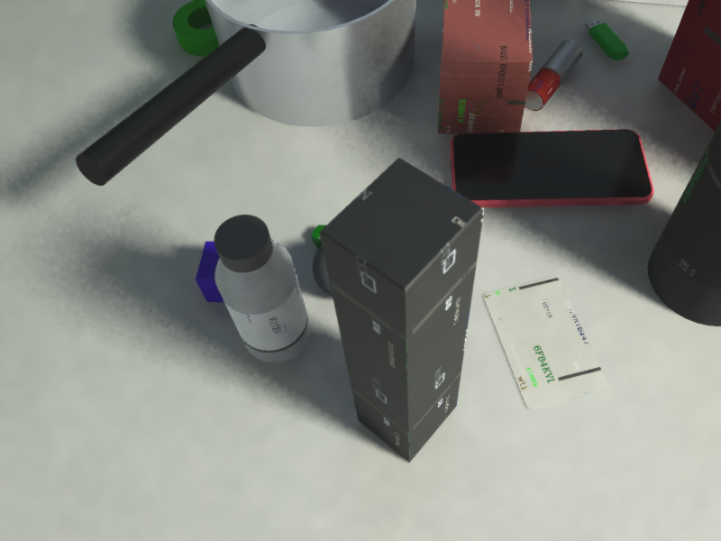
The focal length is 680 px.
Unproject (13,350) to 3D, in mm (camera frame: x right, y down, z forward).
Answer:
(-239, 55, 467)

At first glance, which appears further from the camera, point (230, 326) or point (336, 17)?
point (336, 17)

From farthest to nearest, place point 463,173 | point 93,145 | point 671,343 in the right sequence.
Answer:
1. point 463,173
2. point 671,343
3. point 93,145

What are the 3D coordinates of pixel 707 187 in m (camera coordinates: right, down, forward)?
(0.191, -0.045, 0.371)

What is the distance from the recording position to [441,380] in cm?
35.1

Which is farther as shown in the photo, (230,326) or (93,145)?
(230,326)

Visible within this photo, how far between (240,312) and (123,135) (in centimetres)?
12.7

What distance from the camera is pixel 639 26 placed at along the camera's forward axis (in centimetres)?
59.9

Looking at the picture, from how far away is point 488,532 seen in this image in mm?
383

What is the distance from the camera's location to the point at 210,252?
461 millimetres

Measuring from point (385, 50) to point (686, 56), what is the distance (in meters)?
0.23

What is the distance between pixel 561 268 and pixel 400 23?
0.728 feet

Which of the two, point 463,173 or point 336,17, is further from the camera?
point 336,17

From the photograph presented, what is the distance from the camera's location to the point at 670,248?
42.5 centimetres

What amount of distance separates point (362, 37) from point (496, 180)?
14.4cm

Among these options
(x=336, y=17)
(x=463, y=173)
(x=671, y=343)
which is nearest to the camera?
(x=671, y=343)

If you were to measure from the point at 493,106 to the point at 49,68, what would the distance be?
0.41 m

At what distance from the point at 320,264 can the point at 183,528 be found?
0.18m

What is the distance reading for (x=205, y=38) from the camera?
60.2 cm

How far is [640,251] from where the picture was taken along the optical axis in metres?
0.47

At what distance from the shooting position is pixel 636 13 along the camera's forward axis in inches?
23.97

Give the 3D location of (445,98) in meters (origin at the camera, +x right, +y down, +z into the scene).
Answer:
(0.065, -0.130, 0.514)

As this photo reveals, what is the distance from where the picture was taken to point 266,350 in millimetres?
433
